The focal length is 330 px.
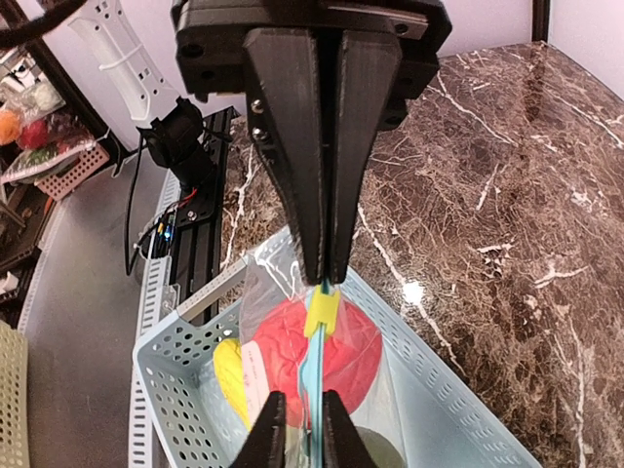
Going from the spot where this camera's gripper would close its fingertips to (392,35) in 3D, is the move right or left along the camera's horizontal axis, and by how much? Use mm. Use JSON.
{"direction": "right", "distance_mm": 28}

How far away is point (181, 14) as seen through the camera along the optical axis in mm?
86

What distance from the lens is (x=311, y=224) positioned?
96 mm

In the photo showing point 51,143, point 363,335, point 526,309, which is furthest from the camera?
point 51,143

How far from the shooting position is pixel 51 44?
1.502 ft

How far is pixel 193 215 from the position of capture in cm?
47.3

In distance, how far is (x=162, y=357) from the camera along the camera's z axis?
11.67 inches

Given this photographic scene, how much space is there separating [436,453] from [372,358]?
0.557 ft

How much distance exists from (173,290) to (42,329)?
31.9cm

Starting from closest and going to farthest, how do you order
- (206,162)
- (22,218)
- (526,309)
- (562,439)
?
(562,439) → (526,309) → (206,162) → (22,218)

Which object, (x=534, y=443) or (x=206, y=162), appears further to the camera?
(x=206, y=162)

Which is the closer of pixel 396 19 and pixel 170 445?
pixel 396 19

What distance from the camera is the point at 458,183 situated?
0.374 meters

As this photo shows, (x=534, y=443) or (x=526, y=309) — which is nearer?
(x=534, y=443)

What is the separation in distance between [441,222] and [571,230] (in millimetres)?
158

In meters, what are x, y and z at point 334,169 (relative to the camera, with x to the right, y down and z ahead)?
(0.009, -0.019, 0.095)

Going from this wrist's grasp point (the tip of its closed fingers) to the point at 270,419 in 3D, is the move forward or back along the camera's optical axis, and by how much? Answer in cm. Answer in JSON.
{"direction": "back", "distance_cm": 1.9}

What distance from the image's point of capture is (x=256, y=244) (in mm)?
415

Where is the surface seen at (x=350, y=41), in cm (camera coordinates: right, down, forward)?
(1.4, -5.8, 8.9)

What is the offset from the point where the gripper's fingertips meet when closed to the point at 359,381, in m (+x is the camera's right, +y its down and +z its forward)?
(0.024, 0.011, 0.040)

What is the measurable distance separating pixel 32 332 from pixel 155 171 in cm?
40.2

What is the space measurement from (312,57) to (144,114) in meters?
0.374

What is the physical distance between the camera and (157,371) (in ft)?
0.933

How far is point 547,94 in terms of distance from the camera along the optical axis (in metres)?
0.415

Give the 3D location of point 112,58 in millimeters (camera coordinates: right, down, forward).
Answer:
(-226, -209, 316)

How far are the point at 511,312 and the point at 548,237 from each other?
4.01 inches

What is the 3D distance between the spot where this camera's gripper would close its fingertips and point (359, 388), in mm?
48
